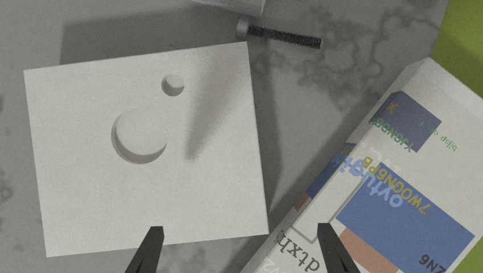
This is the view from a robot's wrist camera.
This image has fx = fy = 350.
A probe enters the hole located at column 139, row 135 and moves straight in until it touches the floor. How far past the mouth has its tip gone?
About 4 mm
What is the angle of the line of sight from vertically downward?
About 2°
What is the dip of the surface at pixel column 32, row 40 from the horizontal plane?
About 0°
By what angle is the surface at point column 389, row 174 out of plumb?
About 90°
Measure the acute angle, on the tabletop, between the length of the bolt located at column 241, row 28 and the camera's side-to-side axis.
About 12°
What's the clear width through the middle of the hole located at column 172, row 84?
About 10 mm
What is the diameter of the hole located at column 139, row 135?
About 25 mm
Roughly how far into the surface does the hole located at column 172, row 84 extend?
About 4 mm
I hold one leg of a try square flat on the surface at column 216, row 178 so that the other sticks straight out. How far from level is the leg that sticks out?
About 90°
